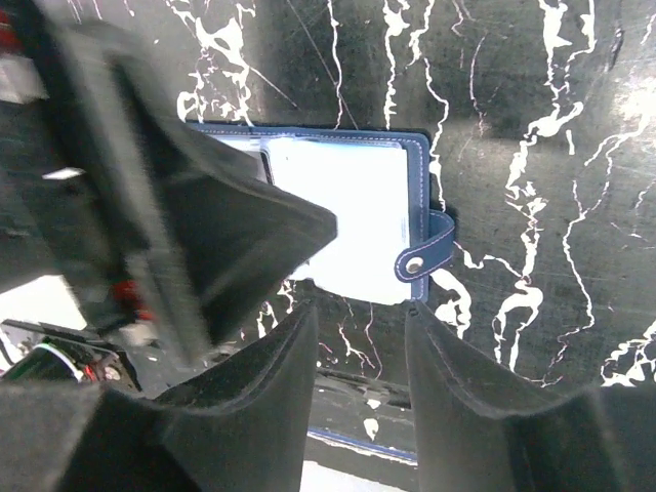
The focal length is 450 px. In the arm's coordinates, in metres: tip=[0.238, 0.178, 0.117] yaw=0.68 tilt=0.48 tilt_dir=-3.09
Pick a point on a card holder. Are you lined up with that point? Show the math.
Card holder: pixel (423, 255)
Spot straight below the gripper: (437, 181)
Gap right in the picture ≈ -0.001 m
Gap up in the picture ≈ -0.041 m
Picture right, in the arm's axes = (cos(yaw), sin(yaw)) = (cos(0.68), sin(0.68)) = (0.778, 0.629)
Picture up, in the arm's axes = (-sin(yaw), cos(yaw)) = (-0.629, 0.778)
Move = gap right * picture right + gap up * picture up = -0.001 * (0.778, 0.629) + (-0.041) * (-0.629, 0.778) = (0.025, -0.033) m
New position = tip + move = (0.238, 0.178) + (0.025, -0.033) = (0.263, 0.145) m
Length of the move = sqrt(0.025^2 + (-0.033)^2) = 0.041 m
Lined up (within 0.02 m)? 0.041 >= 0.02, so no
